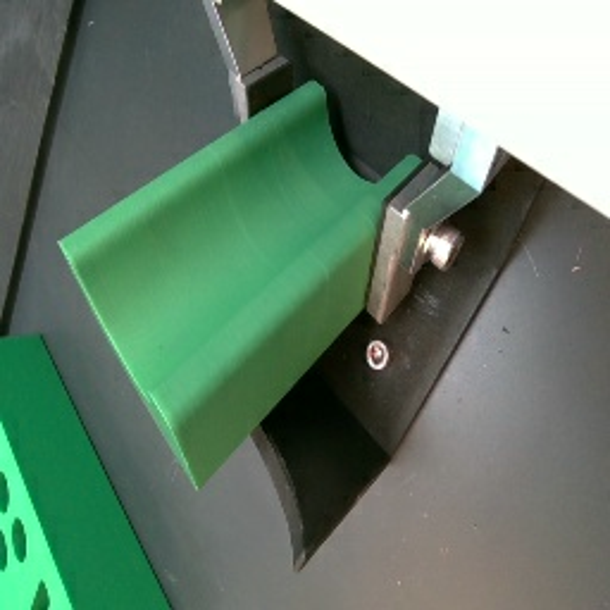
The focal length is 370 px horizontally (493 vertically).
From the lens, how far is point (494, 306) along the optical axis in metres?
0.141

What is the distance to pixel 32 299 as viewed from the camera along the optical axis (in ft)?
1.104

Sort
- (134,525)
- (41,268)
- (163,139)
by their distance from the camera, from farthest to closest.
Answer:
(41,268) > (134,525) > (163,139)

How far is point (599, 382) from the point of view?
0.410ft

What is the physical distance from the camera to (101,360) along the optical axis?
0.919 feet

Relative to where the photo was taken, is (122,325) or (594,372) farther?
(594,372)

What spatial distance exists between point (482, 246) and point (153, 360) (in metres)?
0.116

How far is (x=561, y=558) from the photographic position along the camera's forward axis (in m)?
0.131

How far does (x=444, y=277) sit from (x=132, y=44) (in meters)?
0.241

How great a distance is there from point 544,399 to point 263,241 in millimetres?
109

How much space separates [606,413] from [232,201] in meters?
0.138

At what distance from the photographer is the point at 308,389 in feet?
0.519

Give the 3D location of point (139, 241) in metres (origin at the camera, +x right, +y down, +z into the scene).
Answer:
(-0.047, -0.015, 0.111)

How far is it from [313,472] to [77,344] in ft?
0.832

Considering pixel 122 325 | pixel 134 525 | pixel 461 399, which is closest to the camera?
pixel 122 325

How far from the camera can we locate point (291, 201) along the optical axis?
138mm

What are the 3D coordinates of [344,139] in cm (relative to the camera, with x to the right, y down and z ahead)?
(2.0, -5.4, 16.0)

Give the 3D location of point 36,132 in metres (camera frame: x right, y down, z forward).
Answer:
(-0.216, -0.109, 0.305)

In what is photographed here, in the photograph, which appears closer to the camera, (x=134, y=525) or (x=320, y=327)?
(x=320, y=327)

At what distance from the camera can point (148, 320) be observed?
0.107 metres

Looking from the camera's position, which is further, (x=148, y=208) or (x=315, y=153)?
(x=315, y=153)

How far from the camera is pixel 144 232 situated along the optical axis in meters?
0.112

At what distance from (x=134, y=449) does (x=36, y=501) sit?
0.061 m
